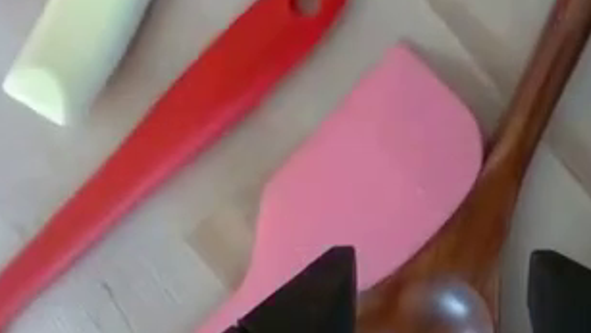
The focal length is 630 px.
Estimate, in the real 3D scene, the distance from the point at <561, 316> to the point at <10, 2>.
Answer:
It's about 15.1 centimetres.
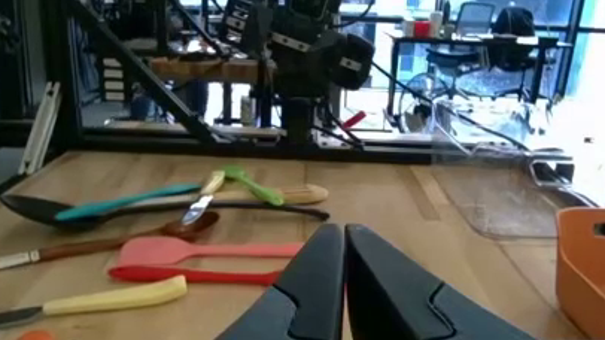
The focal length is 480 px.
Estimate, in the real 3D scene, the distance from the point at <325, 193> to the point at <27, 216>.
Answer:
It's about 33.8 centimetres.
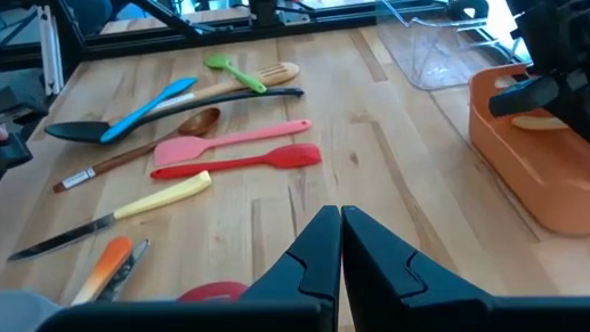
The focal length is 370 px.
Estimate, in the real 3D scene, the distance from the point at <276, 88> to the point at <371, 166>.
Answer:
It's about 20.4 centimetres.
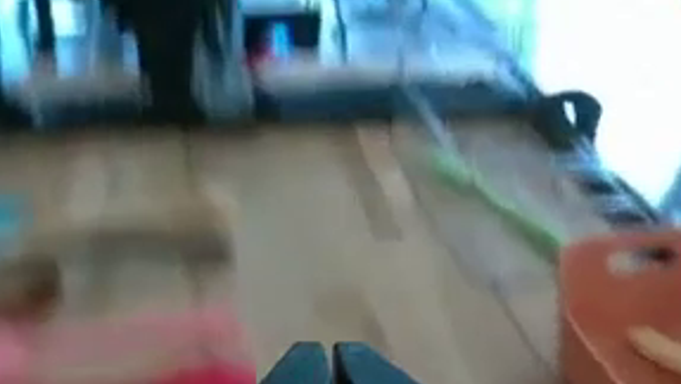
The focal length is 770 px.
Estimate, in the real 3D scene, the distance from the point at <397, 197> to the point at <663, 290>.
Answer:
It's about 23.3 centimetres.
